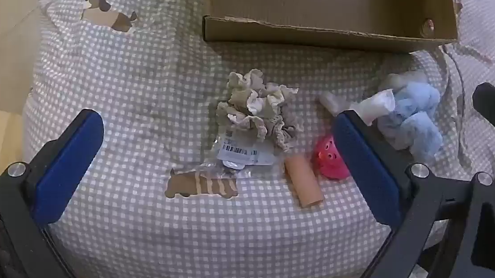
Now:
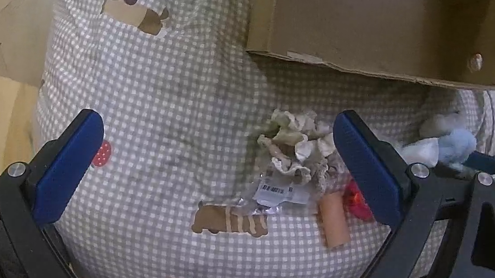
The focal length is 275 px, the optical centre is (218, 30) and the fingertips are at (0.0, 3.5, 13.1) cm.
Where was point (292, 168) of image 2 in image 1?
[245, 118]
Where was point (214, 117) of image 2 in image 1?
[176, 90]
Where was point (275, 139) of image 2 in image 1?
[230, 101]
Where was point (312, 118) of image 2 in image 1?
[259, 76]
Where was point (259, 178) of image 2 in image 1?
[220, 138]
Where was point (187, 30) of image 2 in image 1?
[152, 27]
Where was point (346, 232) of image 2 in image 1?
[319, 193]
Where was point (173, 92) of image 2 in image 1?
[142, 75]
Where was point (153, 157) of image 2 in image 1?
[127, 132]
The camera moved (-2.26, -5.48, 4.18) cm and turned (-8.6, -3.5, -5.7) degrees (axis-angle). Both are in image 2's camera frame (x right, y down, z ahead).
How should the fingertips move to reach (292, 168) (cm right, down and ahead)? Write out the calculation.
Same point in image 1: (245, 118)
Lens distortion: too large to triangulate
Depth: about 17.1 cm
Right of the camera: about 5.2 cm
Down from the camera: about 9.7 cm
Offset = (right, down, depth) - fingertips = (5.2, 9.7, 17.1) - (0.0, 3.5, 13.1) = (5.2, 6.2, 4.0) cm
If I closed now, would that point be between the fingertips? no
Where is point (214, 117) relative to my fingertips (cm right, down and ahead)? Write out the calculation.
Same point in image 1: (176, 90)
Lens distortion: small
Without the rotation = (176, 90) rotated by (8.6, 3.5, 5.7) degrees = (190, 44)
Disparity in y = 44 - 117 = -73 px
Pixels from centre = 44 - 30 = 14 px
Depth = (focal length * move down - pixels from centre * move ahead) / disparity = (275 * (-5.48) - 14 * 4.18) / (-73) = (-1507 - 58.52) / (-73) = -1565.52 / (-73) = 21.4 cm
Right of the camera: about -0.4 cm
Down from the camera: about 7.0 cm
Offset = (right, down, depth) - fingertips = (-0.4, 7.0, 21.4) - (0.0, 3.5, 13.1) = (-0.4, 3.5, 8.3) cm
If I closed now, would that point be between the fingertips? no
